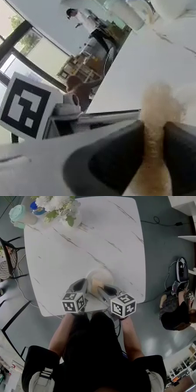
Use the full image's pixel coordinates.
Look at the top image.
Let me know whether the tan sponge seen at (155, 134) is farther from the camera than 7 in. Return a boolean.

False

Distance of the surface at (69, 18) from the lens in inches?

Estimated at 135.5 in.

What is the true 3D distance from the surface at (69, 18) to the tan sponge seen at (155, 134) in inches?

Approximately 161.2 in.

